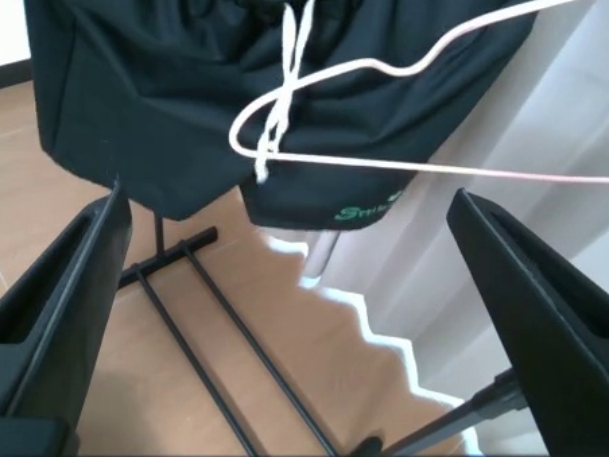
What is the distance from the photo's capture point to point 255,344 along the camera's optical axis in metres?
1.196

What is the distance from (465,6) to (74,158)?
1.576ft

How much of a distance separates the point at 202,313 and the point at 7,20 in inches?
52.62

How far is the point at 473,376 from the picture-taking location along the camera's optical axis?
3.574 feet

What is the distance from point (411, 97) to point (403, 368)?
3.277ft

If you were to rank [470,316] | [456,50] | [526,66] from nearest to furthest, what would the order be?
[456,50] < [526,66] < [470,316]

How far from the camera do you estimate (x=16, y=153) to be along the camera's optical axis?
1385 mm

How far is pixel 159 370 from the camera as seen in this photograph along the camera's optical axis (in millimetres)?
1102

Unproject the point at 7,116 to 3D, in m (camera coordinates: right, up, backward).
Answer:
(-1.090, 0.412, -1.470)

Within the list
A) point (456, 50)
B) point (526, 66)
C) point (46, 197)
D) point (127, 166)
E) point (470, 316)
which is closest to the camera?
point (456, 50)

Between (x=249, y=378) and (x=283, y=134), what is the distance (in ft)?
2.841

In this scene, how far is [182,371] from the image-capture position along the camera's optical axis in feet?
3.659

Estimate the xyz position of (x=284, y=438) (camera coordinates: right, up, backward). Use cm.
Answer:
(-5.1, -52.9, -108.7)

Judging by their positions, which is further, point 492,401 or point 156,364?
point 156,364

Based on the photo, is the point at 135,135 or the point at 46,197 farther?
the point at 46,197

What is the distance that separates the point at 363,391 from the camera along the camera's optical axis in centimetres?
121.1

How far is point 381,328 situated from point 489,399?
79.7 centimetres

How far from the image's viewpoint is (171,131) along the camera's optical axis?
48.2 centimetres

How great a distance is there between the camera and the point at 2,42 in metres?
1.518

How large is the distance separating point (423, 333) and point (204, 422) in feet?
1.995

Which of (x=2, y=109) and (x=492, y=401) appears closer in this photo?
(x=492, y=401)

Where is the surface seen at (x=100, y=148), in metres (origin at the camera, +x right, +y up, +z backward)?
(-0.260, 0.101, -0.525)

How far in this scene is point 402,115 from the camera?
1.483 feet
